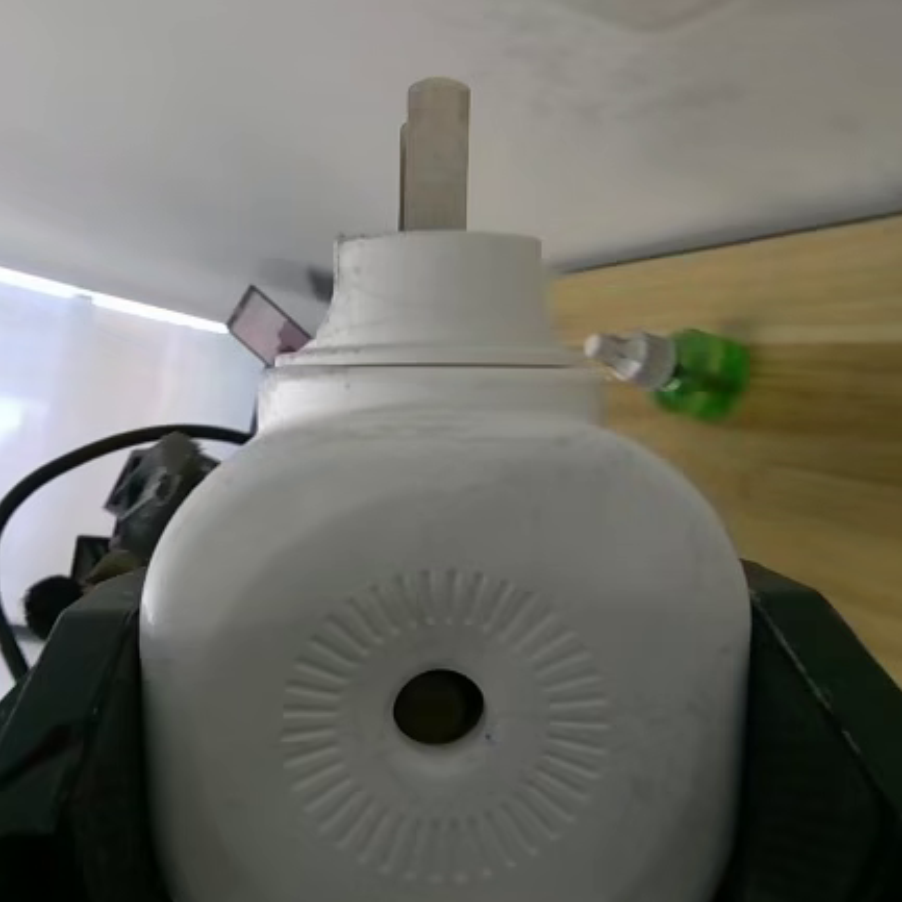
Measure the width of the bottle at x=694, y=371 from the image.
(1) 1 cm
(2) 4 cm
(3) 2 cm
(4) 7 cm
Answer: (2) 4 cm
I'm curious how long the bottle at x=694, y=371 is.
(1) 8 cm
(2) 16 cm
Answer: (1) 8 cm
